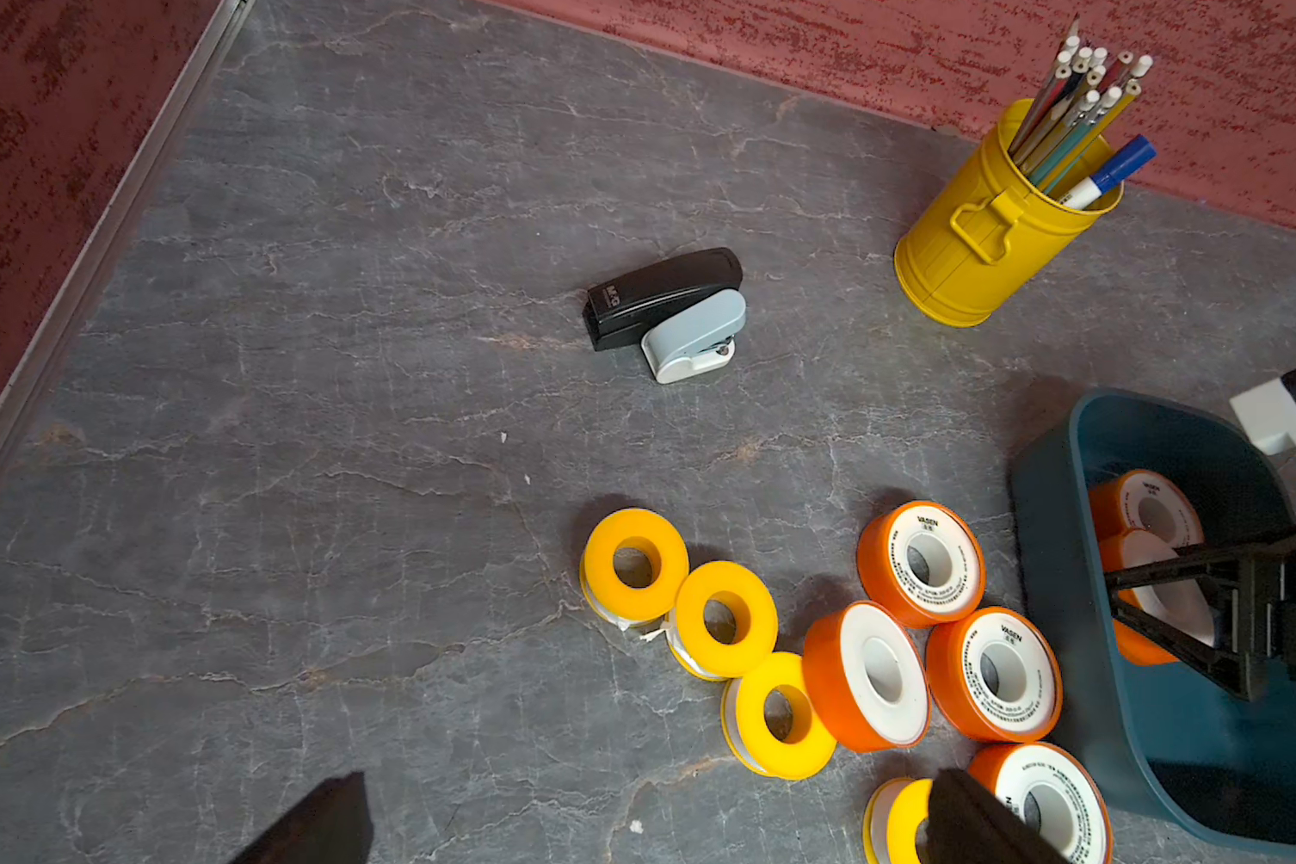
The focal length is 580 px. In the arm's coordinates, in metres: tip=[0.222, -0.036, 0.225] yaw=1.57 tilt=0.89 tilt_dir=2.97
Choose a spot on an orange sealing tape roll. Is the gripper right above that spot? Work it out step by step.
Orange sealing tape roll: pixel (922, 569)
Where the gripper would land: (553, 760)
Offset right in the picture ≈ 0.233 m
Offset up in the picture ≈ 0.104 m
Picture right, in the arm's axes = (cos(yaw), sin(yaw)) = (cos(1.57), sin(1.57)) = (0.001, 1.000)
Picture up, in the arm's axes = (-sin(yaw), cos(yaw)) = (-1.000, 0.001)
Move = offset right × picture right + offset up × picture up = 0.233 × (0.001, 1.000) + 0.104 × (-1.000, 0.001) = (-0.104, 0.233) m
New position = tip + move = (0.222, -0.036) + (-0.104, 0.233) = (0.118, 0.197) m
Length of the move = √((-0.104)² + 0.233²) = 0.255 m
Lined up (within 0.02 m)? 0.255 ≥ 0.02, so no
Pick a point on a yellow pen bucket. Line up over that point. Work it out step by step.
Yellow pen bucket: pixel (990, 231)
Where the gripper would land: (553, 760)
Offset right in the picture ≈ 0.267 m
Offset up in the picture ≈ 0.300 m
Picture right, in the arm's axes = (cos(yaw), sin(yaw)) = (cos(1.57), sin(1.57)) = (0.001, 1.000)
Picture up, in the arm's axes = (-sin(yaw), cos(yaw)) = (-1.000, 0.001)
Move = offset right × picture right + offset up × picture up = 0.267 × (0.001, 1.000) + 0.300 × (-1.000, 0.001) = (-0.300, 0.267) m
New position = tip + move = (0.222, -0.036) + (-0.300, 0.267) = (-0.078, 0.231) m
Length of the move = √((-0.300)² + 0.267²) = 0.402 m
Lined up before the move (within 0.02 m)? 0.402 ≥ 0.02, so no
